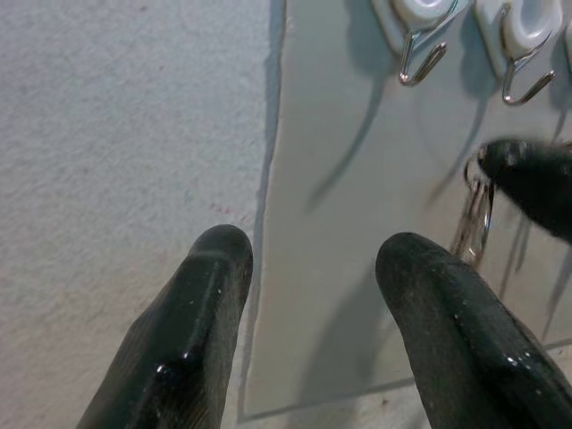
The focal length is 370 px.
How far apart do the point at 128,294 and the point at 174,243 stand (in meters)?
0.03

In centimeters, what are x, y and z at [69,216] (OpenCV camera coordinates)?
(-7.8, 0.1, 12.7)

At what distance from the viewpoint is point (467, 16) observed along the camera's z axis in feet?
0.53

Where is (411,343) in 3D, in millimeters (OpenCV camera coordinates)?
(29, 31, 85)

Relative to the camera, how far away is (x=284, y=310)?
0.17 meters

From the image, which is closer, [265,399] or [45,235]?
[45,235]

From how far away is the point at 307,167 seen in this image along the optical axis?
15.5cm

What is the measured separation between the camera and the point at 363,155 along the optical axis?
163 millimetres

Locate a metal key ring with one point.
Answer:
(475, 219)

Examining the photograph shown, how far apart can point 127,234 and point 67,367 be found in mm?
61

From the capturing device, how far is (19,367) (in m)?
0.14

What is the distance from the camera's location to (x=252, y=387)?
0.605 ft

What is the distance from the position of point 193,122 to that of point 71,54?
0.139 ft

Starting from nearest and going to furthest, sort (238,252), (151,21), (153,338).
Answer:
(153,338) < (238,252) < (151,21)

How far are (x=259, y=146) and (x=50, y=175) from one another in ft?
0.24

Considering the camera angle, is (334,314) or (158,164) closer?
(158,164)

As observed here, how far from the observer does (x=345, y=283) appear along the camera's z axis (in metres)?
0.18

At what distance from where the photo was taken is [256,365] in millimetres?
180
